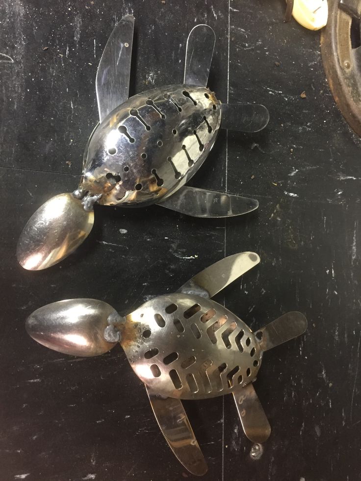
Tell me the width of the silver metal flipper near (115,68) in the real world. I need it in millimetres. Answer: 21
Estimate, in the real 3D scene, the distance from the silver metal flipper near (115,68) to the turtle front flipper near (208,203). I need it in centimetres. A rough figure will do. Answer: 11
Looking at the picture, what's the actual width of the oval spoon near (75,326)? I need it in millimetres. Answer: 36
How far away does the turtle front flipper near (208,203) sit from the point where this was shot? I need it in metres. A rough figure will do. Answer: 0.38
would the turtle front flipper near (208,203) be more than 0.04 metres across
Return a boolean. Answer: False
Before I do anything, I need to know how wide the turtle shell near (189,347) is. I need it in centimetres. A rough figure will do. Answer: 7
